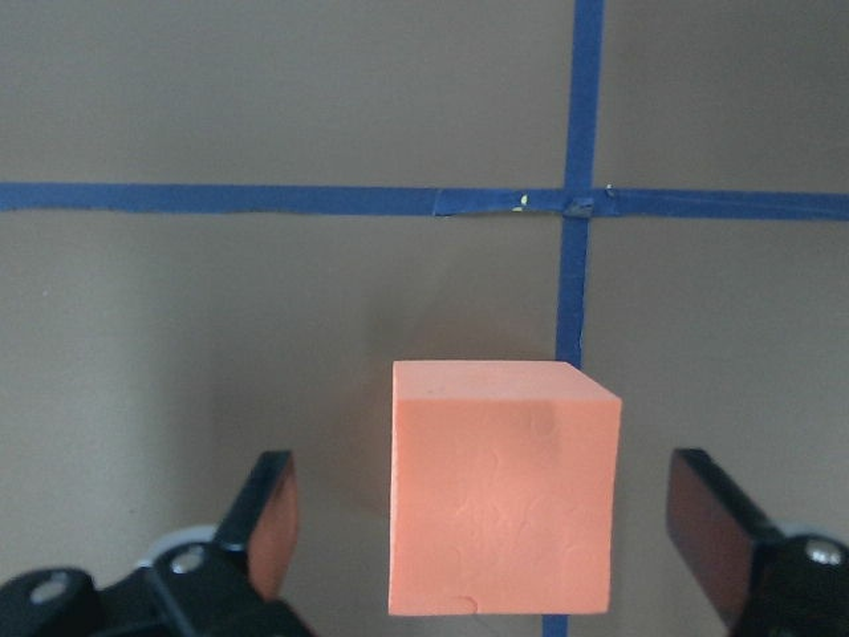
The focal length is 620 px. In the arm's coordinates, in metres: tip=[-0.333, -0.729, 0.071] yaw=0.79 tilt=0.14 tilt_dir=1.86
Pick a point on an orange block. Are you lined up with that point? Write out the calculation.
Orange block: at (506, 443)
Spot straight below the gripper: (477, 459)
Error right in the picture ≈ 0.008 m
Error up in the picture ≈ 0.003 m
Picture right, in the arm's axes = (cos(yaw), sin(yaw)) = (cos(0.79), sin(0.79)) = (0.704, 0.710)
Picture up, in the arm's axes = (-sin(yaw), cos(yaw)) = (-0.710, 0.704)
Move = error right · picture right + error up · picture up = 0.008 · (0.704, 0.710) + 0.003 · (-0.710, 0.704) = (0.004, 0.008) m
New position = tip + move = (-0.333, -0.729) + (0.004, 0.008) = (-0.329, -0.721) m
Length of the move = √(0.004² + 0.008²) = 0.009 m
Lined up (within 0.02 m)? 0.009 < 0.02, so yes
